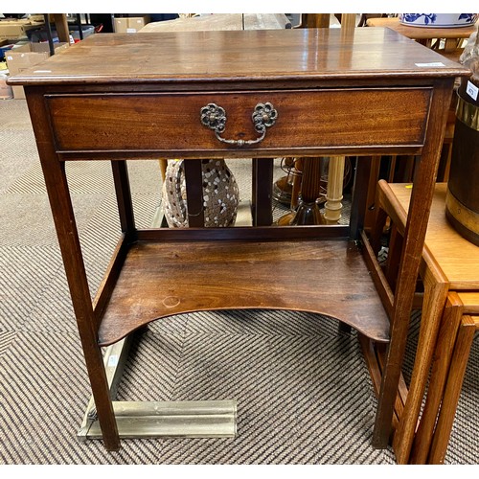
The actual distance between the lower shelf at (242, 283) and the cardboard box at (29, 59) is close to 8.6 feet.
Lengthwise, the drawer front at (239, 108) comes in at around 1.9 feet.
Measured from the camera, the farther of the table top at (239, 58) and the lower shelf is the lower shelf.
The width across the mahogany wash stand works out to 2.3 feet.
The picture puts the drawer front at (239, 108) at a depth of 3.9 feet.
Along its longest axis, the table top at (239, 58) measures 2.4 feet.
